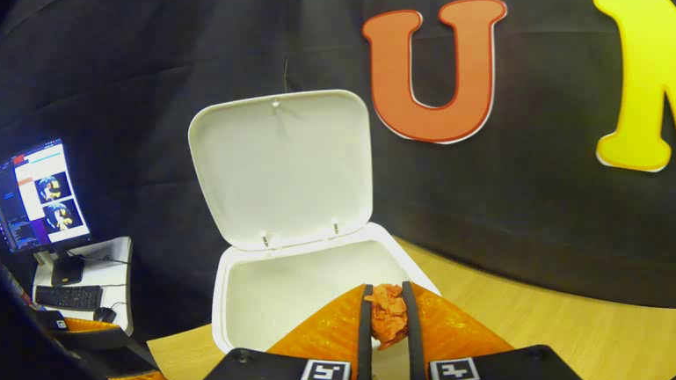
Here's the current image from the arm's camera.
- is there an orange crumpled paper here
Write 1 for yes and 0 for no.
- 1
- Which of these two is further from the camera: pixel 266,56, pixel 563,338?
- Pixel 266,56
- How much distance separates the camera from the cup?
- I can't see the cup here.
